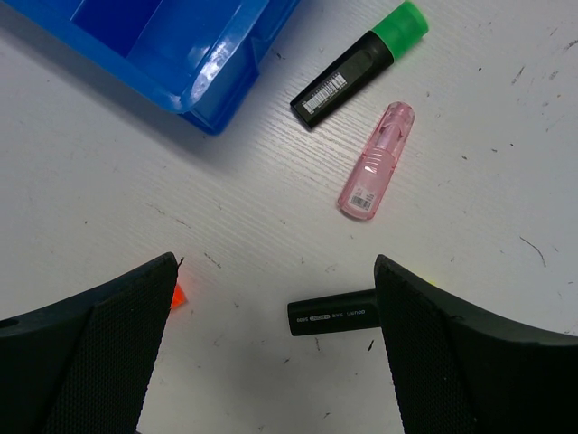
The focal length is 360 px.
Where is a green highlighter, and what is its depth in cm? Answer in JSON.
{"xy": [388, 41], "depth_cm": 23.3}
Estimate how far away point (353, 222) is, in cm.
25.4
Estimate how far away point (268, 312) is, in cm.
25.9
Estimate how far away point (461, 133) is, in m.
0.250
